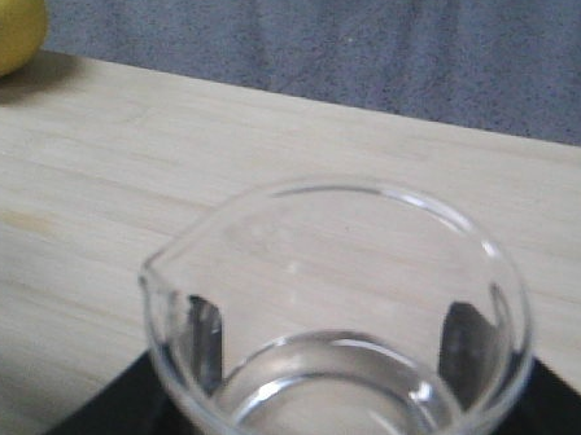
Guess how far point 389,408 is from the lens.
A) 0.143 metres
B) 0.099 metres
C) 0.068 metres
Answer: B
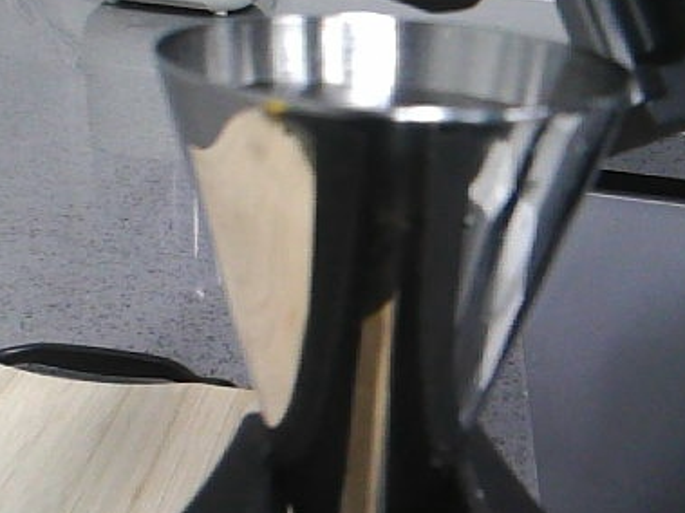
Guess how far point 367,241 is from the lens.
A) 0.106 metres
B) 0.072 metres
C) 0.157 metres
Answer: B
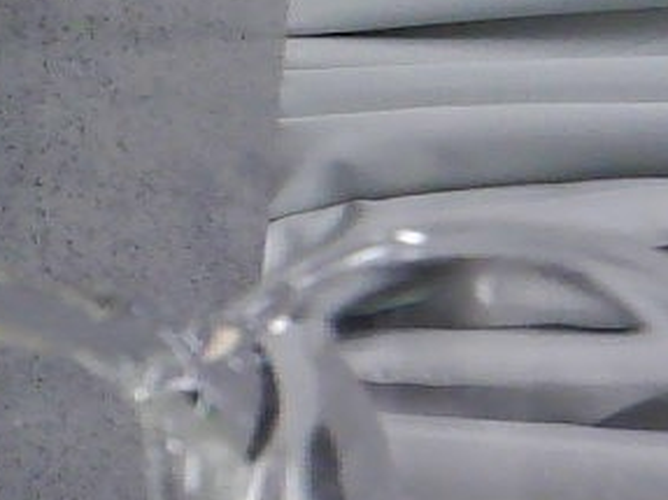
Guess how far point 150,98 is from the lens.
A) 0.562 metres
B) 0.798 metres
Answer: A
